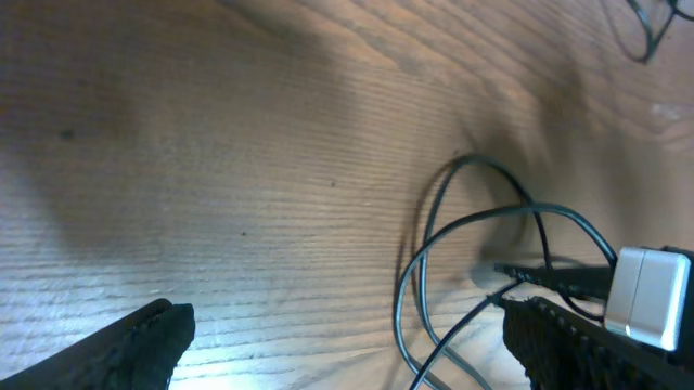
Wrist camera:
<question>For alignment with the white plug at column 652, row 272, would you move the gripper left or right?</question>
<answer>Right</answer>
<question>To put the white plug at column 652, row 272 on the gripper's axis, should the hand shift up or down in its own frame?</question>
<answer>Down</answer>
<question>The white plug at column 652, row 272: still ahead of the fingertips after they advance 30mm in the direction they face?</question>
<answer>Yes</answer>
